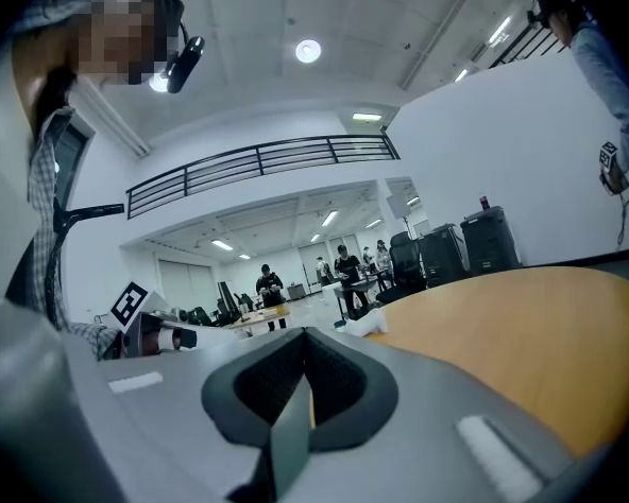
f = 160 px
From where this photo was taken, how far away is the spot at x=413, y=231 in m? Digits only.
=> 5.62
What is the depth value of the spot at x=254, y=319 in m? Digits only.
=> 1.81
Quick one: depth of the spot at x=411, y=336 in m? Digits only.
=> 0.47
